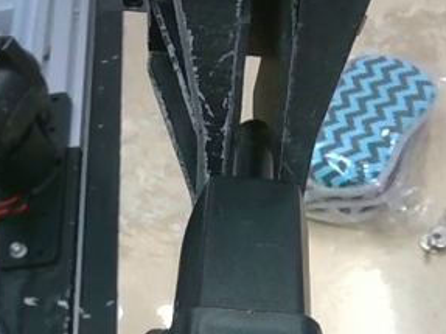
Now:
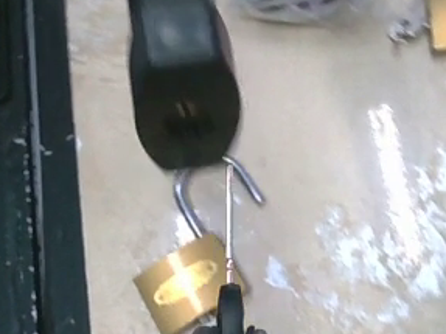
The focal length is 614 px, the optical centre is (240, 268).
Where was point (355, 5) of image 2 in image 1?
[393, 216]
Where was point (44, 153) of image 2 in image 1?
[82, 315]
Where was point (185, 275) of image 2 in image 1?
out of view
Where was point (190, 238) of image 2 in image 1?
out of view
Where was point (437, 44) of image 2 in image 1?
out of view
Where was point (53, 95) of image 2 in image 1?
[99, 263]
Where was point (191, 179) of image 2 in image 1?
out of view
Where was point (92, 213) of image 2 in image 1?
out of view
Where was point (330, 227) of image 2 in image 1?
out of view
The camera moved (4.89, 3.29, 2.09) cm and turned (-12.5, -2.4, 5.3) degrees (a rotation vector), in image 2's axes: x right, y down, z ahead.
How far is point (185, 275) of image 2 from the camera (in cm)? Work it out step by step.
Match in image 1: out of view, so can't triangulate
Depth ≈ 42.0 cm
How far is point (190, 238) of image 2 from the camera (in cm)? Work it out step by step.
Match in image 1: out of view, so can't triangulate
Depth ≈ 44.5 cm
